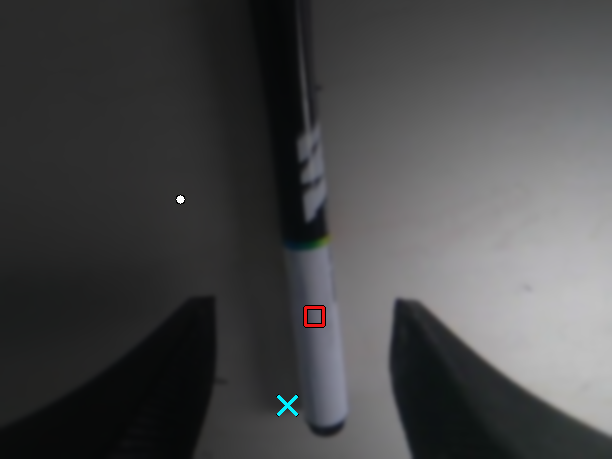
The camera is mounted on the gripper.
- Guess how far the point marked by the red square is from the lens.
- 14.5cm.
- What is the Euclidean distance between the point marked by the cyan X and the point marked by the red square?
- 4.7cm.
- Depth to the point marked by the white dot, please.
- 14.4cm.
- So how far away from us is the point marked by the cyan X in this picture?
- 17.1cm.
